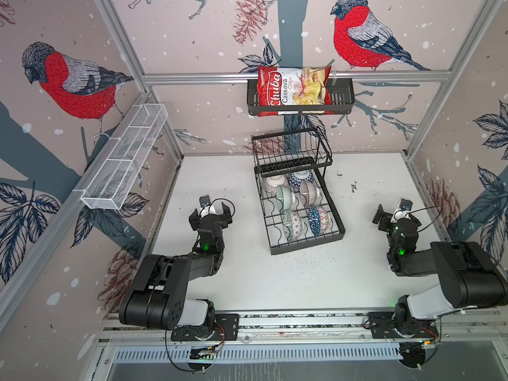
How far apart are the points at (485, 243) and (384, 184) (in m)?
0.413
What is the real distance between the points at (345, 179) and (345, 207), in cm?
14.3
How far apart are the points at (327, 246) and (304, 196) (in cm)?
23.2
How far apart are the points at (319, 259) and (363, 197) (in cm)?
35.9
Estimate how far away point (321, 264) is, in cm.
87.9
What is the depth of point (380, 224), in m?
0.850
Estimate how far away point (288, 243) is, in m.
0.902
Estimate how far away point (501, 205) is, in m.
0.749
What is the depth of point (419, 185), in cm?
115.2
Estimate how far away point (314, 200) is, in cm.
97.2
